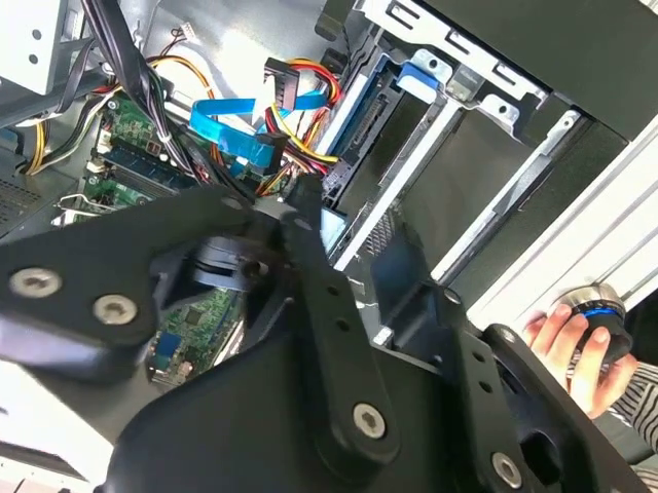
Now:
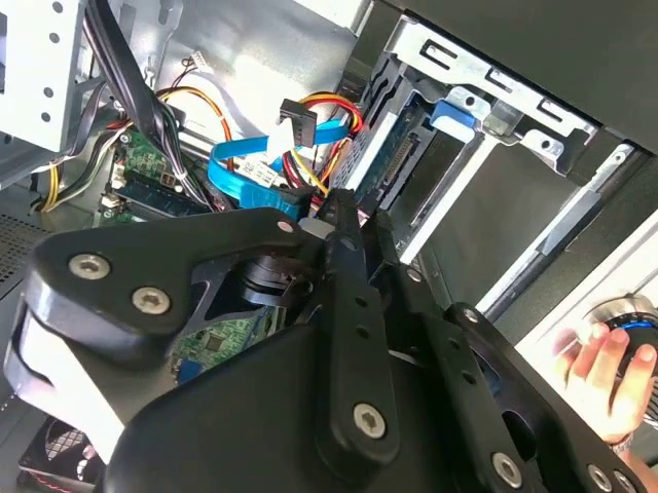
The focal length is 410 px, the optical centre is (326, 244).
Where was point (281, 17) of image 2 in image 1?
out of view
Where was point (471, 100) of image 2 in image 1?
[434, 62]
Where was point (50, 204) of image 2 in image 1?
[35, 167]
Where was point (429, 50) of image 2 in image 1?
[394, 10]
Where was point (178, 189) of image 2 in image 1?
[163, 158]
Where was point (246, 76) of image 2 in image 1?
[234, 50]
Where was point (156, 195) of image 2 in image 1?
[141, 162]
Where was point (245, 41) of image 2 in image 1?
[233, 15]
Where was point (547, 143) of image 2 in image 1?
[504, 108]
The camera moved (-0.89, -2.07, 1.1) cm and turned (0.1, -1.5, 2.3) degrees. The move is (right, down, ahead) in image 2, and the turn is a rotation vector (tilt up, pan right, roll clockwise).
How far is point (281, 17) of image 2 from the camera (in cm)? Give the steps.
Match in image 1: out of view, so can't triangulate
Depth ≈ 27.6 cm
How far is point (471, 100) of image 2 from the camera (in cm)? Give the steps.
Match in image 1: (434, 62)
Lens distortion: small
With the camera's turn undone = (434, 62) rotated by (-0.1, 1.5, -2.3) degrees = (438, 57)
Disparity in y = 57 - 100 = -43 px
Pixels from centre = 57 - 244 = -187 px
Depth = (focal length * move down - pixels from centre * move ahead) / disparity = (410 * (-2.07) - (-187) * 1.1) / (-43) = (-848.7 - (-205.7)) / (-43) = -643 / (-43) = 15.0 cm
